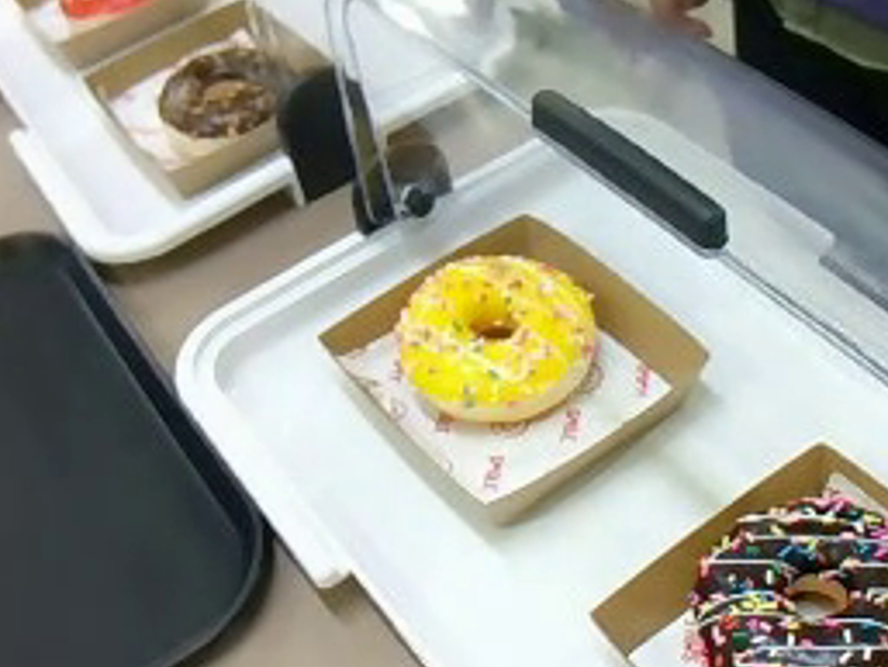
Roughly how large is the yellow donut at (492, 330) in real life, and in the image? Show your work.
Actual size ≈ 9.1 cm
Edges: (399, 340), (596, 340)
Apparent size = 596 - 399 = 197 px
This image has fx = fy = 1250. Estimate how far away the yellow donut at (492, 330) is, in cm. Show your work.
Distance = focal length × actual size / apparent size = 1250 × 9.1 / 197 = 57.7 cm
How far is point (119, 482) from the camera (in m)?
0.585
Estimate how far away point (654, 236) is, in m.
0.656
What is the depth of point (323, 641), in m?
0.513
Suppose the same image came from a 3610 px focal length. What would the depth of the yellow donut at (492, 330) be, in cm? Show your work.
Distance = focal length × actual size / apparent size = 3610 × 9.1 / 197 = 166.8 cm
